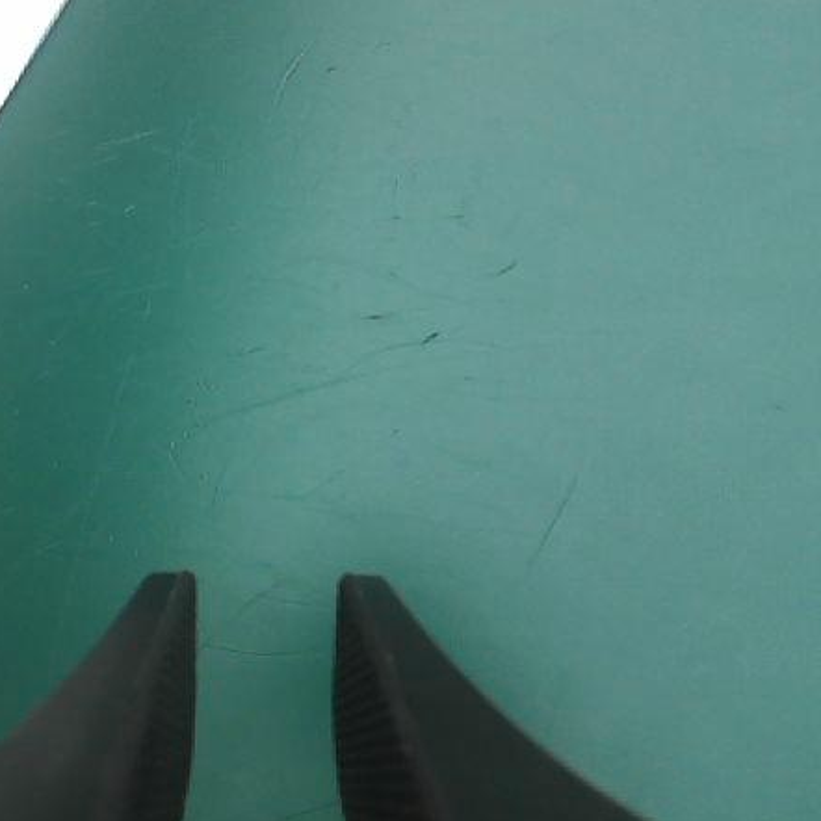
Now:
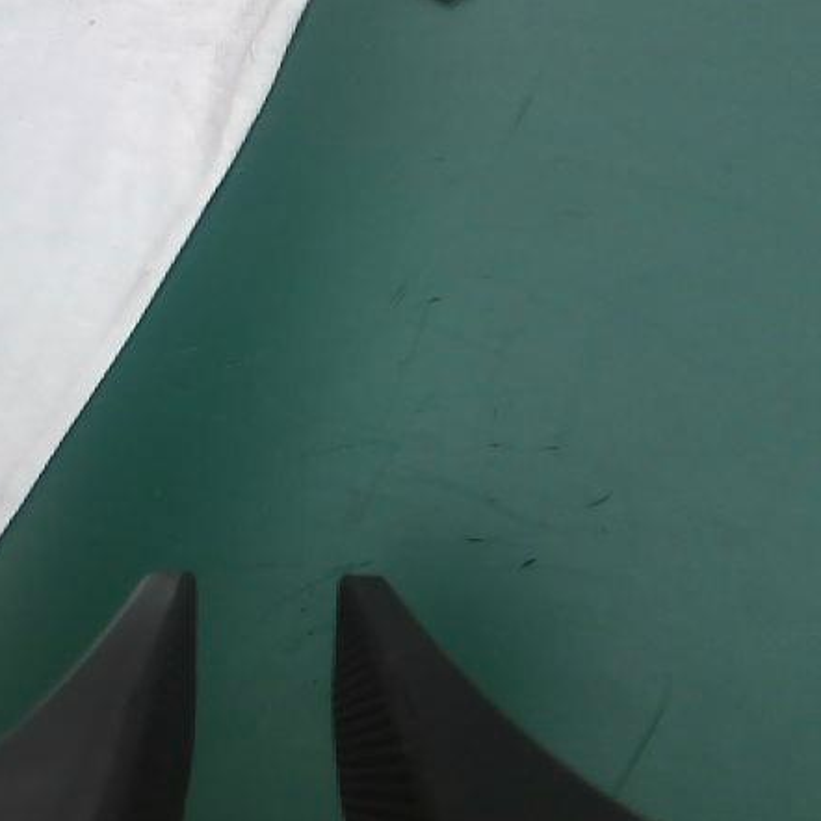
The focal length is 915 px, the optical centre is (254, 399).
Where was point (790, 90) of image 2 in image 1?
out of view
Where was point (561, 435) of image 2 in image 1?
[466, 203]
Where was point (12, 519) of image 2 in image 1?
out of view
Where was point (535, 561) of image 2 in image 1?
[439, 335]
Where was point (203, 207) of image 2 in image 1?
out of view
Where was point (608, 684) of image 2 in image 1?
[515, 457]
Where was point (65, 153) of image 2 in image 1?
out of view
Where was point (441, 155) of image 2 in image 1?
out of view
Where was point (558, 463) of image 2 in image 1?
[462, 232]
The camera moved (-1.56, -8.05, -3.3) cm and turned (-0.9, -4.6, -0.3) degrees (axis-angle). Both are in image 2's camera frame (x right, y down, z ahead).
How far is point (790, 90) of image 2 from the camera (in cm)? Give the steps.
Match in image 1: out of view, so can't triangulate
Depth ~ 32.9 cm
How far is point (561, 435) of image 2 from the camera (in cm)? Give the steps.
Match in image 1: (466, 203)
Lens distortion: small
Corrected for the turn = (466, 203) rotated by (0.9, 4.6, 0.3) degrees = (547, 185)
Disparity in y = 185 - 435 = -250 px
Pixels from centre = 185 - 399 = -214 px
Depth = (focal length * move down - pixels from centre * move ahead) / disparity = (915 * (-8.05) - (-214) * (-3.3)) / (-250) = (-7365.75 - 706.2) / (-250) = -8071.95 / (-250) = 32.3 cm
